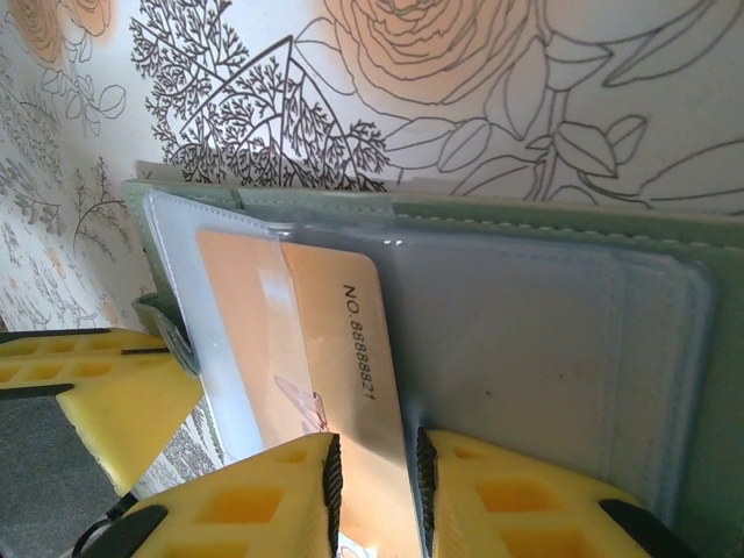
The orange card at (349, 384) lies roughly 0.015 meters from the fingertips.
